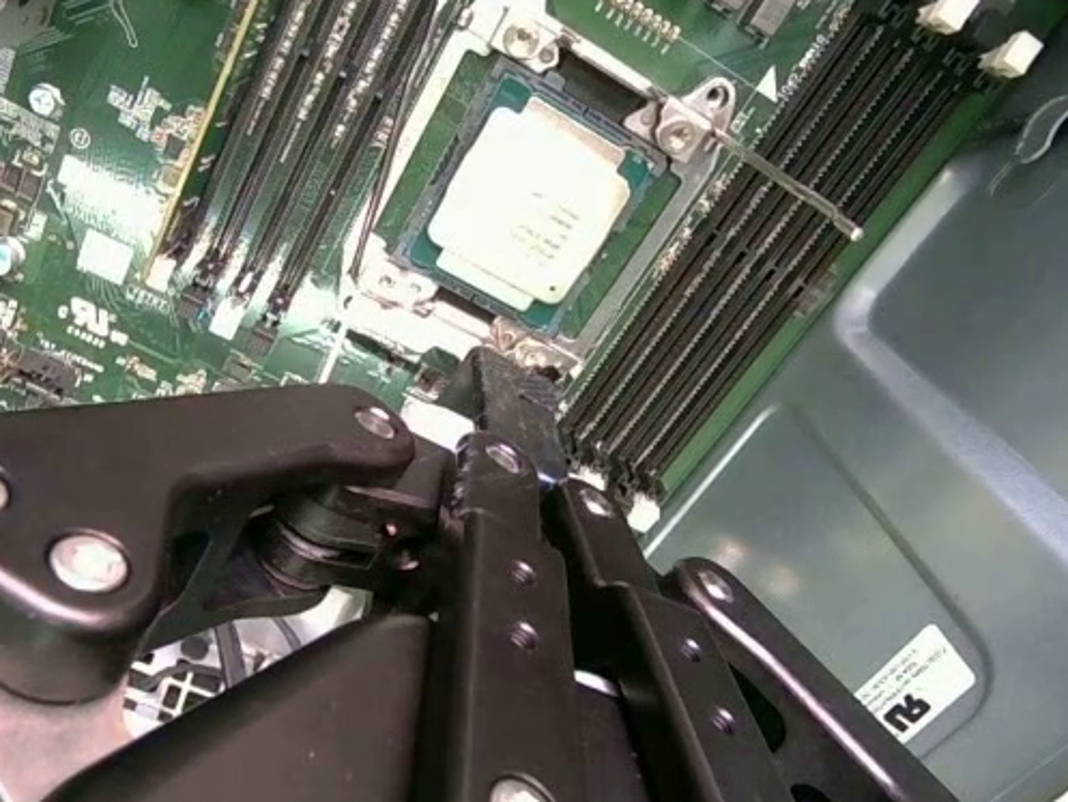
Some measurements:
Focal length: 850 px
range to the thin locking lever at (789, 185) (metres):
0.22
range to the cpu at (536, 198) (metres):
0.22
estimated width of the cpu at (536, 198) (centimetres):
4
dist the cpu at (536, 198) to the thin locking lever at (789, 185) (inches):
3
